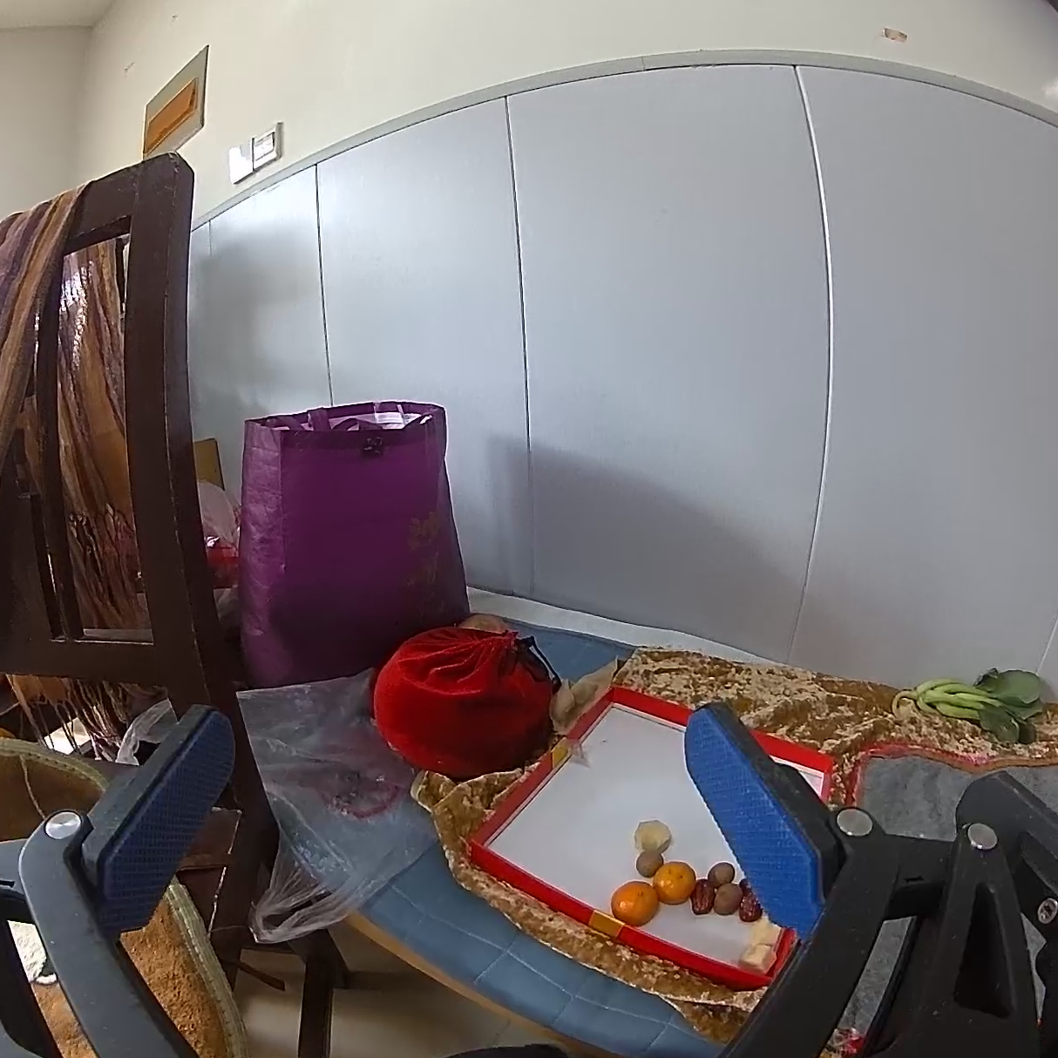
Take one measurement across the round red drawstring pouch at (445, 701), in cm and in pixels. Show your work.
True size ≈ 16.9 cm
Opposite edges: (373, 696), (548, 710)
Size in the image = √((548 - 373)² + (710 - 696)²) = 176 px
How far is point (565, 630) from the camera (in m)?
0.711
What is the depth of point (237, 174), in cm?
87.7
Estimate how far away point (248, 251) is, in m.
0.927
